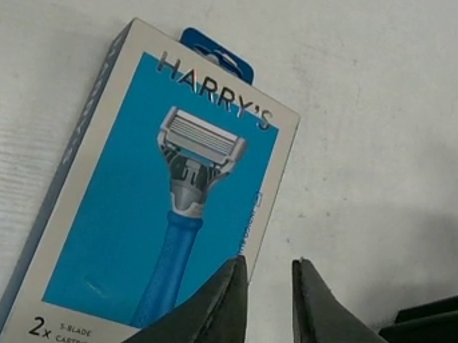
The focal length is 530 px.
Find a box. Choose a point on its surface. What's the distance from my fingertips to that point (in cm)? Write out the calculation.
Where the fingertips would meet: pixel (272, 266), depth ~ 14.9 cm
Box: pixel (163, 190), depth ~ 26.9 cm
Ahead = object depth - fingertip depth = 26.9 - 14.9 = 12.0 cm
Right of the fingertips ~ -6.0 cm
Down from the fingertips ~ -2.5 cm
Total distance = sqrt(ahead**2 + right**2 + down**2) = sqrt(12.0**2 + (-6.0)**2 + (-2.5)**2) = 13.6 cm
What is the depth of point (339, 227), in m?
0.382
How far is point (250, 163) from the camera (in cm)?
30.1
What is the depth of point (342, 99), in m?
0.392
